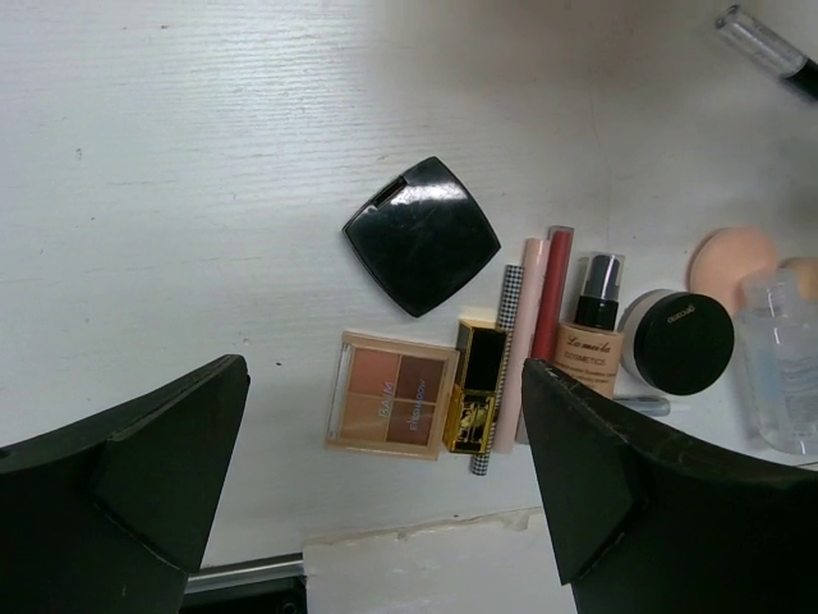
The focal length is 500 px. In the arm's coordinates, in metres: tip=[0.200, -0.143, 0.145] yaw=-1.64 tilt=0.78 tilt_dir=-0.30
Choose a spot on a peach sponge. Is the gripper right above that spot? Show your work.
Peach sponge: pixel (729, 262)
Spot straight below the gripper: (338, 310)
Error right in the picture ≈ 0.240 m
Error up in the picture ≈ 0.027 m
Picture right, in the arm's axes = (cos(yaw), sin(yaw)) = (cos(-1.64), sin(-1.64)) = (-0.069, -0.998)
Picture up, in the arm's axes = (-sin(yaw), cos(yaw)) = (0.998, -0.069)
Move = error right × picture right + error up × picture up = 0.240 × (-0.069, -0.998) + 0.027 × (0.998, -0.069) = (0.010, -0.241) m
Target = tip + move = (0.200, -0.143) + (0.010, -0.241) = (0.210, -0.384) m
Distance to move = √(0.010² + (-0.241)²) = 0.241 m
Lined up (within 0.02 m)? 0.241 ≥ 0.02, so no
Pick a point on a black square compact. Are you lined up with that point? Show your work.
Black square compact: pixel (422, 233)
Spot straight below the gripper: (338, 310)
Error right in the picture ≈ 0.042 m
Error up in the picture ≈ 0.042 m
Picture right, in the arm's axes = (cos(yaw), sin(yaw)) = (cos(-1.64), sin(-1.64)) = (-0.069, -0.998)
Picture up, in the arm's axes = (-sin(yaw), cos(yaw)) = (0.998, -0.069)
Move = error right × picture right + error up × picture up = 0.042 × (-0.069, -0.998) + 0.042 × (0.998, -0.069) = (0.039, -0.045) m
Target = tip + move = (0.200, -0.143) + (0.039, -0.045) = (0.239, -0.188) m
Distance to move = √(0.039² + (-0.045)²) = 0.060 m
Lined up (within 0.02 m)? 0.060 ≥ 0.02, so no
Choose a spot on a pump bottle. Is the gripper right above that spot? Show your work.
Pump bottle: pixel (591, 335)
Spot straight below the gripper: (338, 310)
Error right in the picture ≈ 0.136 m
Error up in the picture ≈ -0.014 m
Picture right, in the arm's axes = (cos(yaw), sin(yaw)) = (cos(-1.64), sin(-1.64)) = (-0.069, -0.998)
Picture up, in the arm's axes = (-sin(yaw), cos(yaw)) = (0.998, -0.069)
Move = error right × picture right + error up × picture up = 0.136 × (-0.069, -0.998) + (-0.014) × (0.998, -0.069) = (-0.023, -0.135) m
Target = tip + move = (0.200, -0.143) + (-0.023, -0.135) = (0.177, -0.278) m
Distance to move = √((-0.023)² + (-0.135)²) = 0.137 m
Lined up (within 0.02 m)? 0.137 ≥ 0.02, so no
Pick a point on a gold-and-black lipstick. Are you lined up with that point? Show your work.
Gold-and-black lipstick: pixel (476, 388)
Spot straight below the gripper: (338, 310)
Error right in the picture ≈ 0.074 m
Error up in the picture ≈ -0.043 m
Picture right, in the arm's axes = (cos(yaw), sin(yaw)) = (cos(-1.64), sin(-1.64)) = (-0.069, -0.998)
Picture up, in the arm's axes = (-sin(yaw), cos(yaw)) = (0.998, -0.069)
Move = error right × picture right + error up × picture up = 0.074 × (-0.069, -0.998) + (-0.043) × (0.998, -0.069) = (-0.048, -0.071) m
Target = tip + move = (0.200, -0.143) + (-0.048, -0.071) = (0.152, -0.214) m
Distance to move = √((-0.048)² + (-0.071)²) = 0.086 m
Lined up (within 0.02 m)? 0.086 ≥ 0.02, so no
